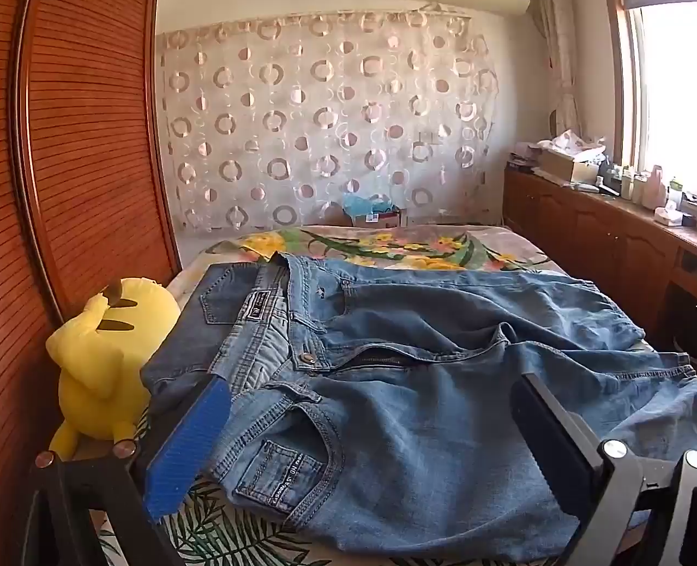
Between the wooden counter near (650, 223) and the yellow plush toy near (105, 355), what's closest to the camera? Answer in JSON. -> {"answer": "yellow plush toy"}
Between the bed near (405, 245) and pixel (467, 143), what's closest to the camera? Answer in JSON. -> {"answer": "bed near (405, 245)"}
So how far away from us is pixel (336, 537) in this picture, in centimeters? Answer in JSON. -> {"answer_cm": 18.5}
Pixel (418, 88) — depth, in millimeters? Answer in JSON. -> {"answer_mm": 1865}
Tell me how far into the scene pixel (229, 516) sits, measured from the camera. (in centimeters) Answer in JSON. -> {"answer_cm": 21.2}
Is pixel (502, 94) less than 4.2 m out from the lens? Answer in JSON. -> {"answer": true}
